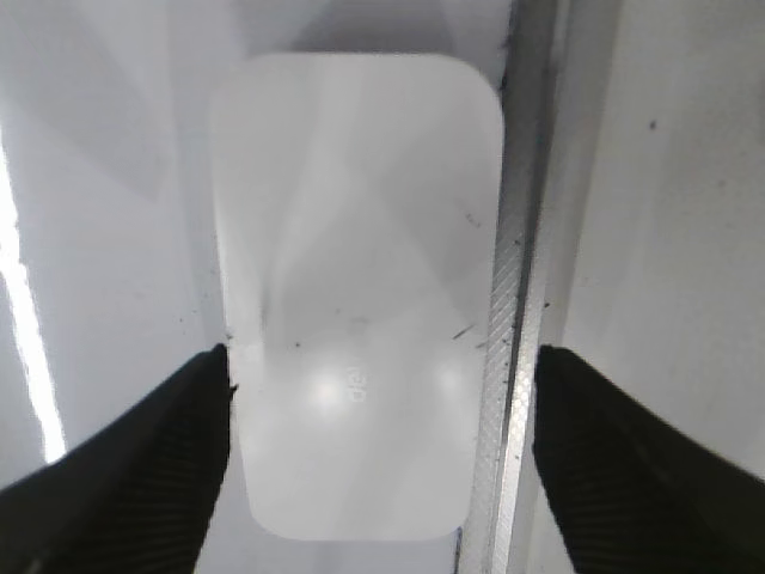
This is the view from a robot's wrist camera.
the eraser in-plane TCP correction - Left 4 mm, then up 6 mm
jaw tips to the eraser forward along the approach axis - 16 mm
